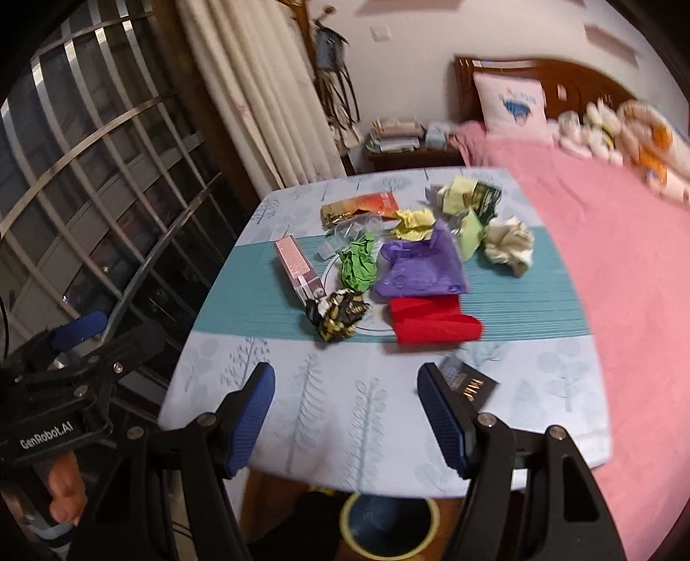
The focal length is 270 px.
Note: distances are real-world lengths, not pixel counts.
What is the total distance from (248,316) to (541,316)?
1.470ft

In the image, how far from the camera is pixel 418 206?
49.1 cm

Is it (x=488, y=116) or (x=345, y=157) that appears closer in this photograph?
(x=488, y=116)

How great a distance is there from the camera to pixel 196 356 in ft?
1.294

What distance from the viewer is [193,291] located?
72.2 centimetres

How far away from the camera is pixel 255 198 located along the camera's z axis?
0.899 meters

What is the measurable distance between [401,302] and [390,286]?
2.9 centimetres

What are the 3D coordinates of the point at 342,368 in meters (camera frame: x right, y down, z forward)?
(-0.005, 0.090, 0.323)

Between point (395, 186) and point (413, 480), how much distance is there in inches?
21.87

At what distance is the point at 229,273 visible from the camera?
0.509 m

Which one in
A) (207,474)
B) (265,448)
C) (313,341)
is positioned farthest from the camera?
(313,341)

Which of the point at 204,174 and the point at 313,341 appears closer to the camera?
the point at 313,341

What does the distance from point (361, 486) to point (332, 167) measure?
42.30 inches

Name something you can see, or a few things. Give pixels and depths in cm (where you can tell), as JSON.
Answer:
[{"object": "yellow-rimmed bin", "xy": [390, 533]}, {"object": "small dark card", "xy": [468, 382], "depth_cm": 26.2}, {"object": "cream paper wad", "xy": [509, 246], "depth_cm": 33.1}]

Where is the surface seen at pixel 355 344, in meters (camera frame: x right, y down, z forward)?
(0.012, 0.062, 0.339)

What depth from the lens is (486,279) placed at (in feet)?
1.141

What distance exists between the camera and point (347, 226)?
0.442 meters

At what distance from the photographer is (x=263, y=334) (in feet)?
1.270
